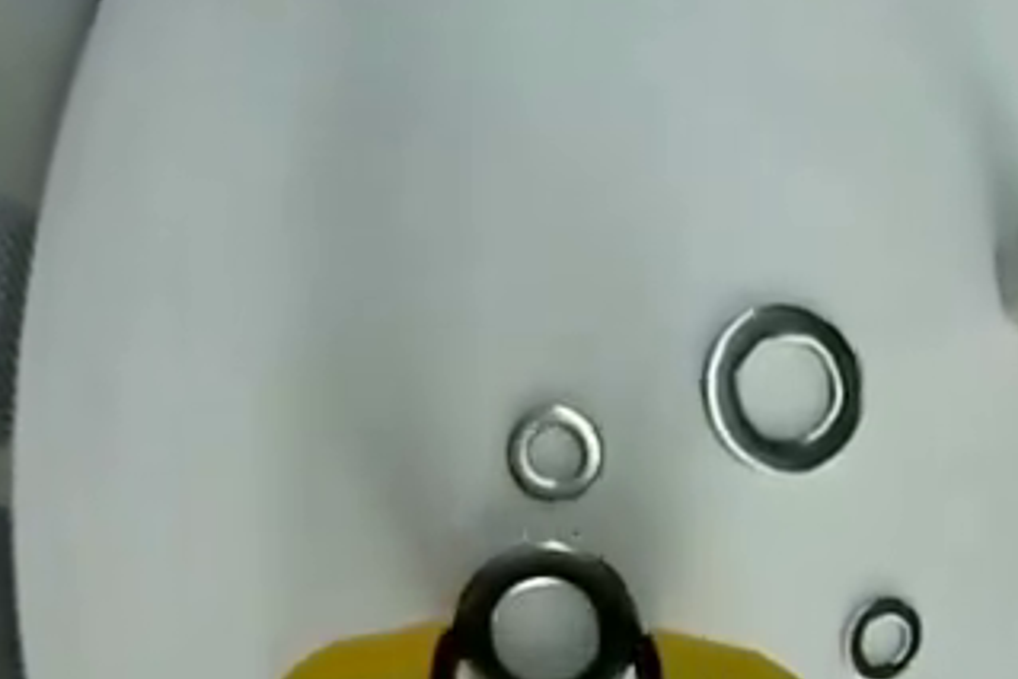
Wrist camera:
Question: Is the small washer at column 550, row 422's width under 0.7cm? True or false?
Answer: false

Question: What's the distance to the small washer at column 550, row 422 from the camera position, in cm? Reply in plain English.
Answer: Looks like 13.1cm.

